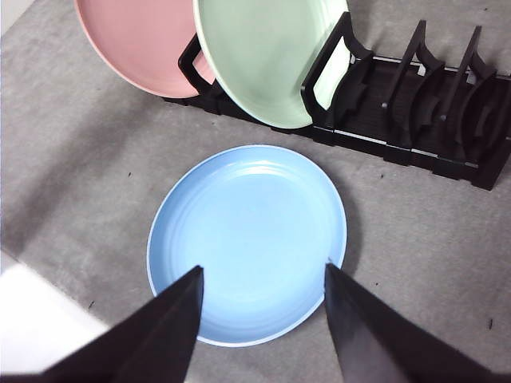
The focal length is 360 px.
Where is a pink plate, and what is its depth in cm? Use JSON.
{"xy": [140, 36], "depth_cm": 42.3}
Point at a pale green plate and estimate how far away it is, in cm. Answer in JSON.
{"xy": [261, 45], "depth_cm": 36.0}
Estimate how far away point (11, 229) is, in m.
0.467
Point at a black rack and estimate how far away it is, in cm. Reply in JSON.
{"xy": [421, 113], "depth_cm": 35.7}
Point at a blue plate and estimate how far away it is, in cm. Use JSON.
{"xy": [254, 215], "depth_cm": 37.2}
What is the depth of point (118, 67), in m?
0.394
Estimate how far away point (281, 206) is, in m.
0.367
